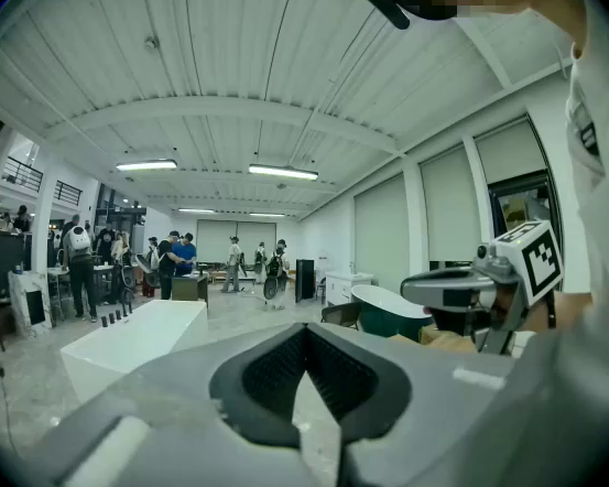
> What's the distance to point (248,130) from the camera position?
6.3 ft.
> In three-dimensional space, how far apart are point (337,190) and point (273,176)?
5.0 ft.
> How far from point (278,181) is point (284,101)?
6.3 ft.
> Which has the lower depth value, point (273,176) or point (437,121)?
Point (437,121).
